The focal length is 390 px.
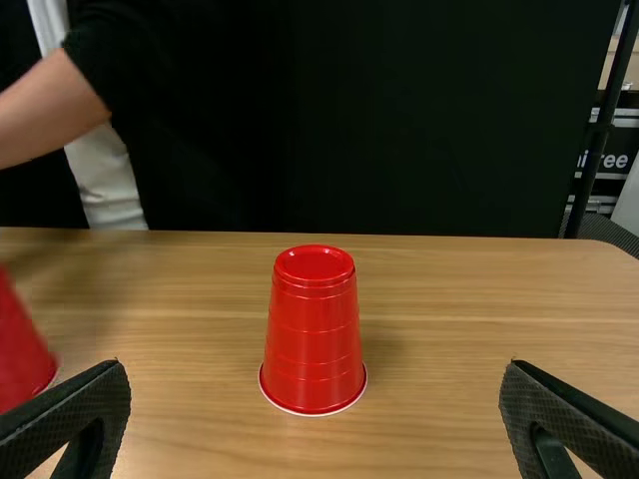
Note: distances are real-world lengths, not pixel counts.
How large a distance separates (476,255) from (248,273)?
1.093 ft

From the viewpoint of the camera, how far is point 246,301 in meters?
0.45

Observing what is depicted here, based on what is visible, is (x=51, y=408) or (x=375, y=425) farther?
(x=375, y=425)

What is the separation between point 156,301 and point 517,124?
79.6 centimetres

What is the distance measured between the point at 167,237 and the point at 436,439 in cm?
49.4

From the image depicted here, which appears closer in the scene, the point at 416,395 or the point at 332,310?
the point at 332,310

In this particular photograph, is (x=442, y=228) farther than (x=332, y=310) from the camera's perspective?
Yes

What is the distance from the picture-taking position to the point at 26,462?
0.06m

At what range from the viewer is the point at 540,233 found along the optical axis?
37.51 inches

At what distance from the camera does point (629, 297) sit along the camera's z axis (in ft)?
1.54

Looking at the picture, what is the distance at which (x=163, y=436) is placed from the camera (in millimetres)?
285

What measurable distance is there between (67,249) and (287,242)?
12.97 inches

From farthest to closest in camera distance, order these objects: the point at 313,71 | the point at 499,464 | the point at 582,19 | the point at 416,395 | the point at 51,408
the point at 582,19, the point at 313,71, the point at 416,395, the point at 499,464, the point at 51,408

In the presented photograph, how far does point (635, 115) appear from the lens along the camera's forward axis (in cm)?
195.7

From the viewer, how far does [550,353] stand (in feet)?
1.23

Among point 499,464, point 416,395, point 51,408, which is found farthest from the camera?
point 416,395

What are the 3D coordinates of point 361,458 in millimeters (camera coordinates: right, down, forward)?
(34, 154, 271)

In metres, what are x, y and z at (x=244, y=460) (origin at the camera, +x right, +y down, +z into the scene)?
(-0.048, 0.154, 0.269)

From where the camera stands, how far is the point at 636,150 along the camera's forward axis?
1.99 m

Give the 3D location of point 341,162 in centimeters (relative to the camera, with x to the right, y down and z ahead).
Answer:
(5.9, -16.2, 79.2)

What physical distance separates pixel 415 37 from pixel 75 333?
2.389 ft

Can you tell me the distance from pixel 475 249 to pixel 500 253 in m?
0.04

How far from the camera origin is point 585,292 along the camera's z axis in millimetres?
478
